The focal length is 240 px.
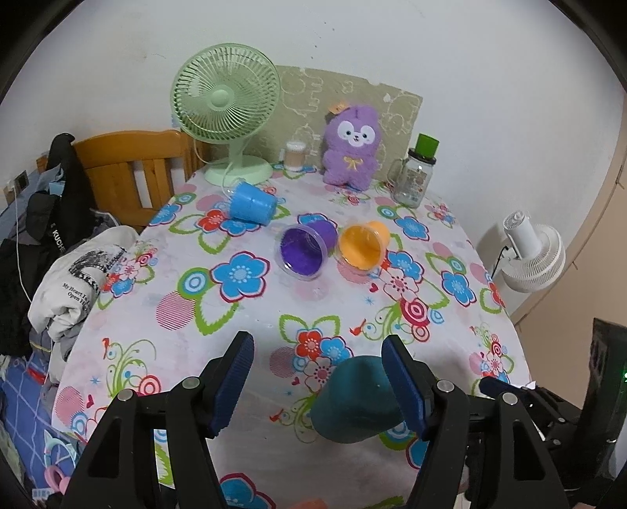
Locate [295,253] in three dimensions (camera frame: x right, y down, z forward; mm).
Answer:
(-30, -29, 362)

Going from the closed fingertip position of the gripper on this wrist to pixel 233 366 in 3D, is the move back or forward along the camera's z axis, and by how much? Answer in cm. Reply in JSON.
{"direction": "back", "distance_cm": 4.7}

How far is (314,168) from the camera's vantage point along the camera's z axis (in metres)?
0.638

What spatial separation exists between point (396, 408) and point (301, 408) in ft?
0.407

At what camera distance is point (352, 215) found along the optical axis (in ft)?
1.606

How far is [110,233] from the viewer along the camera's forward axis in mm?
499

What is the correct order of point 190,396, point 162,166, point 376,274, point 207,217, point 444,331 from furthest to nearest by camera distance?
1. point 162,166
2. point 207,217
3. point 376,274
4. point 444,331
5. point 190,396

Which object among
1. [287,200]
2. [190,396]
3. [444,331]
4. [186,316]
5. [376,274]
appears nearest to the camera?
[190,396]

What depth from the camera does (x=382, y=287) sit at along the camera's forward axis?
0.359m

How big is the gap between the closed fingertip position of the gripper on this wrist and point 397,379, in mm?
54

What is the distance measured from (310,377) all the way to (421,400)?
198 mm

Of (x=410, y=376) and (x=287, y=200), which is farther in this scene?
(x=287, y=200)

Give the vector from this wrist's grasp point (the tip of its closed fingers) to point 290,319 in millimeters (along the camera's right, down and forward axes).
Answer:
(-32, 23, 167)

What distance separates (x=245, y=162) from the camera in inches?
22.09

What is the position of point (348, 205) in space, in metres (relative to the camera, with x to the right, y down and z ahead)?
(0.074, -0.148, 0.516)

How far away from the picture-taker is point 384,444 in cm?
20.0

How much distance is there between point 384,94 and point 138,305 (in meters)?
0.697

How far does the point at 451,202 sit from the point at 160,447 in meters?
0.919

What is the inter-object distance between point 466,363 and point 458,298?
0.127 meters

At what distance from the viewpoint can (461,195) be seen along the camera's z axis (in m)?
0.675

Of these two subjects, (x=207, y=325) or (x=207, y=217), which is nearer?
(x=207, y=325)

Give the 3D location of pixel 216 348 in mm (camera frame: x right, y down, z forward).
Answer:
(-114, 87, 253)

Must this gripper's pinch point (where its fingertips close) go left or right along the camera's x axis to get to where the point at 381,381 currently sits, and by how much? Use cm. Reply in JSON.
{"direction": "right", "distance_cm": 4.4}

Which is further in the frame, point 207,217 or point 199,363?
point 207,217

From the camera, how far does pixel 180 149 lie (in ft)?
1.784

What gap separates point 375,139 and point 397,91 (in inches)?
6.60

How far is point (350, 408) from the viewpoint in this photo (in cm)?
13.3
